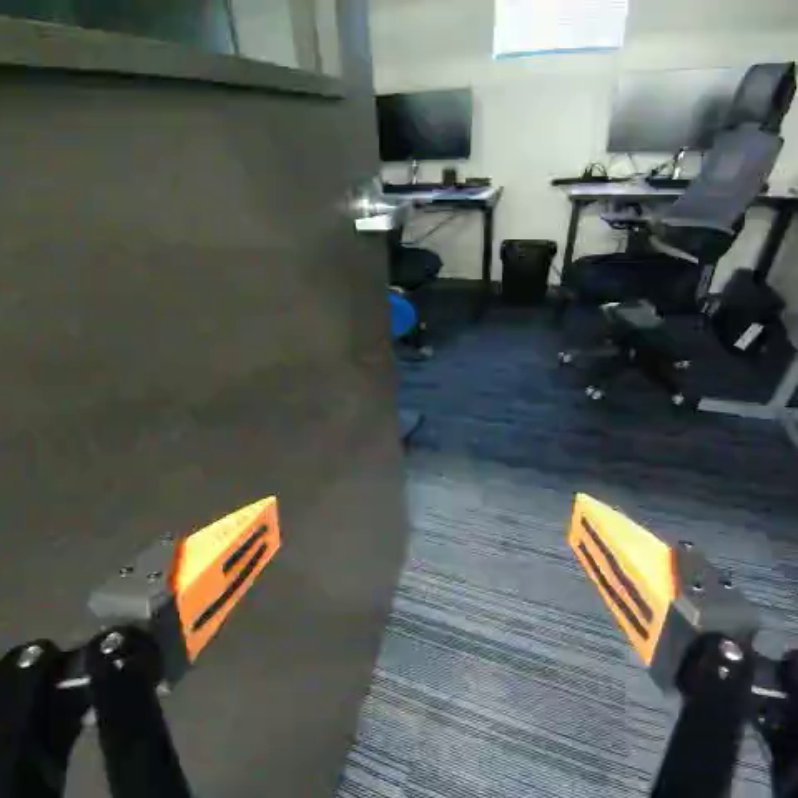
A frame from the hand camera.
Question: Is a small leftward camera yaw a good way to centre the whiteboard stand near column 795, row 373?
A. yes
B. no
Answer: B. no

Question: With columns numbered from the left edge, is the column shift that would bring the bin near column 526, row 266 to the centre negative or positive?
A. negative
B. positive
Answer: A. negative

